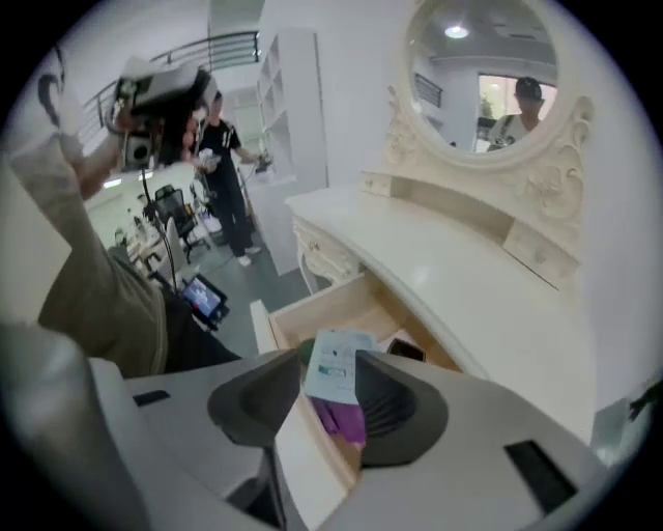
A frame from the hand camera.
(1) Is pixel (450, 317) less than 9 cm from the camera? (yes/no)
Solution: No.
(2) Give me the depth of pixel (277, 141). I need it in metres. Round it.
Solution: 1.26 m.
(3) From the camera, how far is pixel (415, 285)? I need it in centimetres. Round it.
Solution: 21 cm.
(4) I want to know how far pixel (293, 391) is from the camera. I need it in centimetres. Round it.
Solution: 9 cm.
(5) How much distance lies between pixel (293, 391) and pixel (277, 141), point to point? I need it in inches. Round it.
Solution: 74 in.
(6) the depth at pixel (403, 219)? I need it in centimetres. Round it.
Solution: 37 cm.
